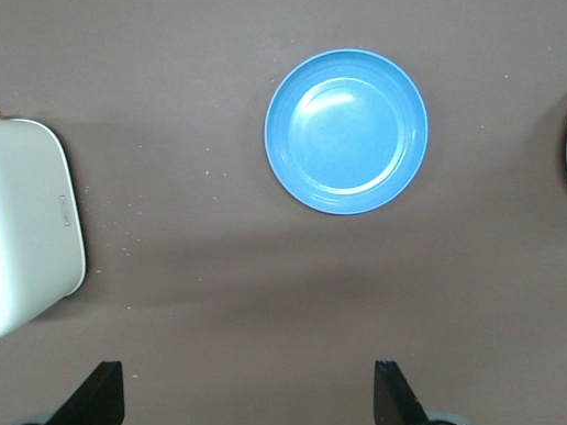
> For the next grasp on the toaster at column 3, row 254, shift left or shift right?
left
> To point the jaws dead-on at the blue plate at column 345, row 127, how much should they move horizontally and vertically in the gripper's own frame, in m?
right by 0.095 m, then up by 0.130 m
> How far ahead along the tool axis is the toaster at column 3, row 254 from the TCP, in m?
0.237 m
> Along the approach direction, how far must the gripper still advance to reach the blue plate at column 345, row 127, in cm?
37.8 cm
